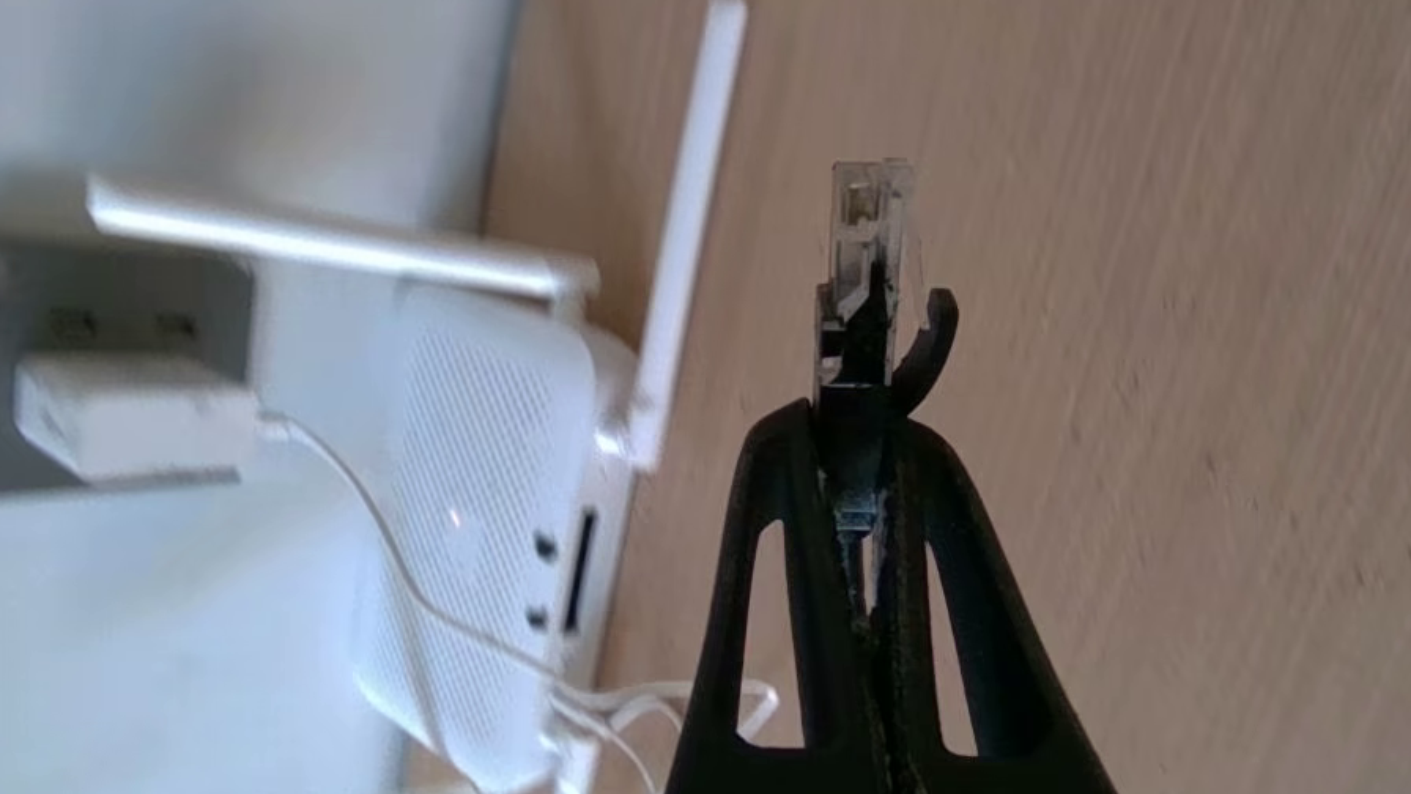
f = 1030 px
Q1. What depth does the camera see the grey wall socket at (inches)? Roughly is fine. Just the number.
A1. 13

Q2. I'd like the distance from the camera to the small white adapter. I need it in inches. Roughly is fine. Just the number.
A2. 13

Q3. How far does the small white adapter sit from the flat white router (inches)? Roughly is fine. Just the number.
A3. 5

